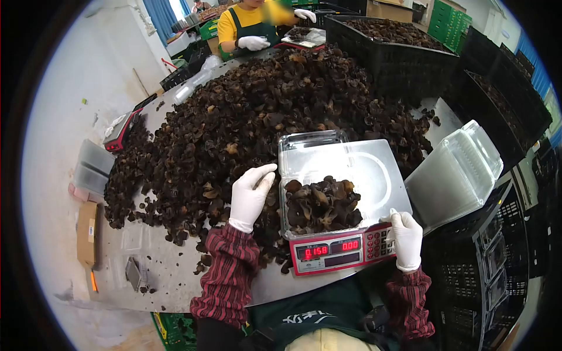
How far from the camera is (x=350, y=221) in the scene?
354 millimetres

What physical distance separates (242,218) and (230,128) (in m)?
0.384

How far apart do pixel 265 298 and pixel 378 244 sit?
0.328m

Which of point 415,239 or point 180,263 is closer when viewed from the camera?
point 415,239

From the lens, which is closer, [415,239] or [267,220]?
[415,239]

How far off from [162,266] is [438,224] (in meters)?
0.877

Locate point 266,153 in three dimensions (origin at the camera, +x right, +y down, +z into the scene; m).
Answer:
(-0.091, -0.092, 0.522)

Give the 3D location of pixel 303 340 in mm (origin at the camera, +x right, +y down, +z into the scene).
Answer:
(11, 250, 207)

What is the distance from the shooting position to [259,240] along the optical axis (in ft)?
1.487

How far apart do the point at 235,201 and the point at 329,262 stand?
259mm

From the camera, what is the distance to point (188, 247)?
477 millimetres

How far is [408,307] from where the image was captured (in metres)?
0.233

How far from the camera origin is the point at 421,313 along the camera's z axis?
22.8cm

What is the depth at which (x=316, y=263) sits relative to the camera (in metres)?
0.394

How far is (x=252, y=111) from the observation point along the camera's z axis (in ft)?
1.745

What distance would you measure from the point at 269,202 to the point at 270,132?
20.9 cm

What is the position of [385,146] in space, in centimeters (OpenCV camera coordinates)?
(24.2, -10.5, 44.0)

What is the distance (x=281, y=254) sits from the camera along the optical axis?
43.8cm

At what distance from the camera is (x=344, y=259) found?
0.391 meters

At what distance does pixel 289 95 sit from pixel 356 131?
23.6 cm
